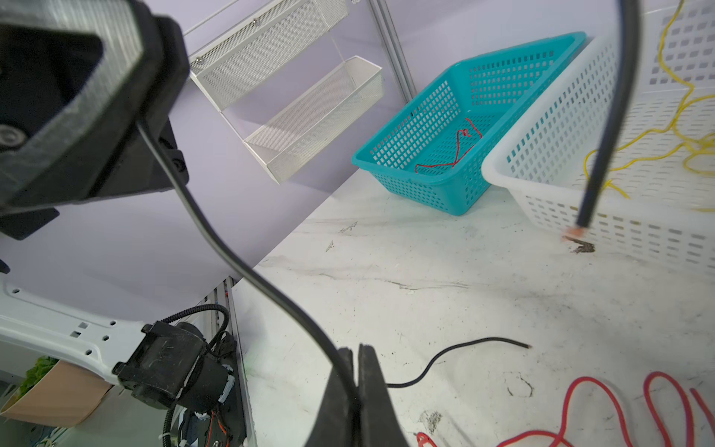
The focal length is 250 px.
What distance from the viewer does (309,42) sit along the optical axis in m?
0.487

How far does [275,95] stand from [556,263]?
1.979 ft

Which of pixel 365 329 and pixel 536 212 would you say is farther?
pixel 365 329

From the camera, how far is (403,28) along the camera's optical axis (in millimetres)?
662

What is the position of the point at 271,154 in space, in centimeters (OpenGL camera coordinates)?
(-19.3, 13.7, -59.5)

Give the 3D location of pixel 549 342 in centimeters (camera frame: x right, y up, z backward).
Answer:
(18.8, -11.3, -23.9)

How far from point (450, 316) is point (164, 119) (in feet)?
1.044

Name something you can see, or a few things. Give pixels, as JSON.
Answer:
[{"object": "red cable", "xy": [457, 158]}]

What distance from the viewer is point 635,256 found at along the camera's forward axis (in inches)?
9.51

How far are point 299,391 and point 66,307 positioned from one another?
0.314m

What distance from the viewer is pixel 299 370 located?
361mm

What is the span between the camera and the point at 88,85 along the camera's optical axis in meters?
0.072

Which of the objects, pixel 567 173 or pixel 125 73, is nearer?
pixel 125 73

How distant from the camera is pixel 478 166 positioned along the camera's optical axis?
0.357m

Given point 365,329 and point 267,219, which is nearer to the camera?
point 365,329

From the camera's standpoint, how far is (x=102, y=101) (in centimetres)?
7.2

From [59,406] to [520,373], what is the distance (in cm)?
84.5

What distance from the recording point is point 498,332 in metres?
0.266
